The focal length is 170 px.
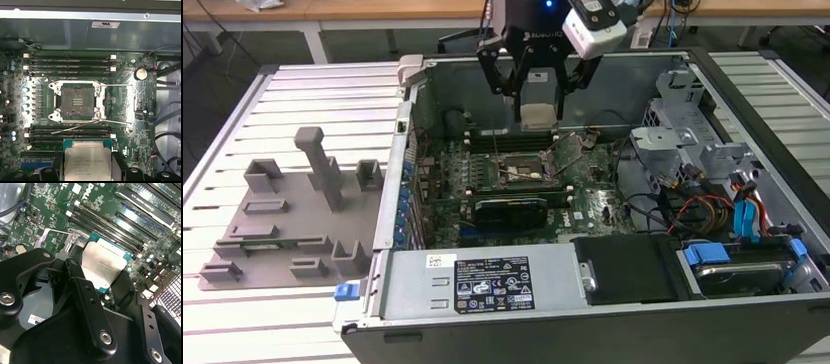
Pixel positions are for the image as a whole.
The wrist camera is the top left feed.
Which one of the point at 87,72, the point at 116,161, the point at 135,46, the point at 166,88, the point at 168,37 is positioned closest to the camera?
the point at 116,161

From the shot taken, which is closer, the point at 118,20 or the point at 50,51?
the point at 118,20

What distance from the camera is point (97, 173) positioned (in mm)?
150

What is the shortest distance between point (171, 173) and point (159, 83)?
0.782ft

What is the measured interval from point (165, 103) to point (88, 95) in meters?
0.153

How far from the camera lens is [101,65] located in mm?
297

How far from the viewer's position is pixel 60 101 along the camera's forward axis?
29.0cm

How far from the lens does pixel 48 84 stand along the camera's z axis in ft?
0.955

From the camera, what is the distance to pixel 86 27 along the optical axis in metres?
0.194

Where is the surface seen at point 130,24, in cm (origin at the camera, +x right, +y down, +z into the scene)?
(4.1, -6.8, 17.4)

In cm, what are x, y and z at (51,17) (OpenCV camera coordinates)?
(-3.5, -6.4, 14.4)

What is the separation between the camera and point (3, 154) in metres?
0.283

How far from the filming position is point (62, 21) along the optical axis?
0.565 ft

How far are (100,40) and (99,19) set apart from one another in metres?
0.097

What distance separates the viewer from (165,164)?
11.67 inches

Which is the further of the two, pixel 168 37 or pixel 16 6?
pixel 168 37

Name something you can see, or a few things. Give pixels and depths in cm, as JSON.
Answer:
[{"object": "square metal-framed socket", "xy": [77, 102], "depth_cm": 29.3}, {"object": "cpu", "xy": [86, 165], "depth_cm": 14.9}]

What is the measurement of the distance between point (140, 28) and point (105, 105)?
0.149 meters
